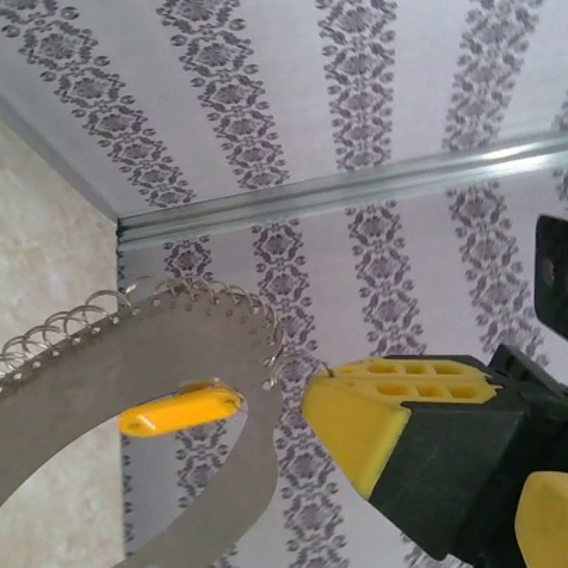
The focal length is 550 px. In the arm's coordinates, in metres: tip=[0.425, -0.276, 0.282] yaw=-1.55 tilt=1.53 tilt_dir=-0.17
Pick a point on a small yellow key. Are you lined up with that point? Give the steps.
Small yellow key: at (180, 407)
Going straight down, the gripper lands: left of the image
Gap right in the image ≈ 0.065 m
Gap up in the image ≈ 0.083 m
Image right, in the arm's axes = (cos(yaw), sin(yaw)) = (cos(-1.55), sin(-1.55)) = (0.021, -1.000)
Image up, in the arm's axes = (-sin(yaw), cos(yaw)) = (1.000, 0.021)
Move = gap right * image right + gap up * image up = 0.065 * (0.021, -1.000) + 0.083 * (1.000, 0.021) = (0.084, -0.063) m
New position = tip + move = (0.425, -0.276) + (0.084, -0.063) = (0.509, -0.339) m
Length of the move = sqrt(0.084^2 + (-0.063)^2) = 0.105 m
Lined up (within 0.02 m)? 0.105 >= 0.02, so no
